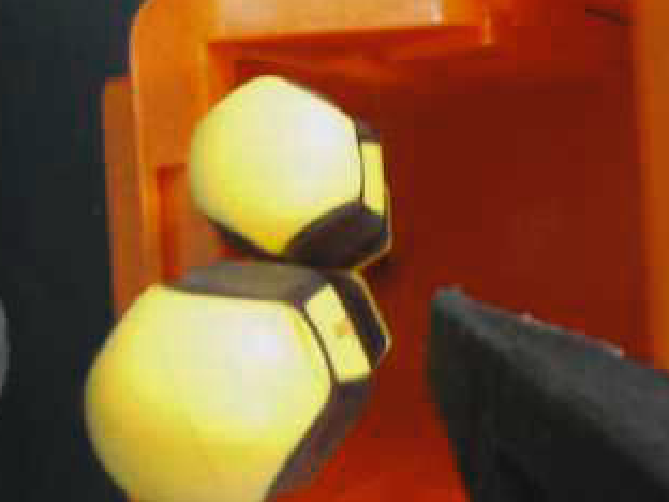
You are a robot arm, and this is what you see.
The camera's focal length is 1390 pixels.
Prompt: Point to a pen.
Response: I don't see the pen anywhere in the frame.

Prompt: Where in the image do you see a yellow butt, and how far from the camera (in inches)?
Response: (221, 395), 6 inches

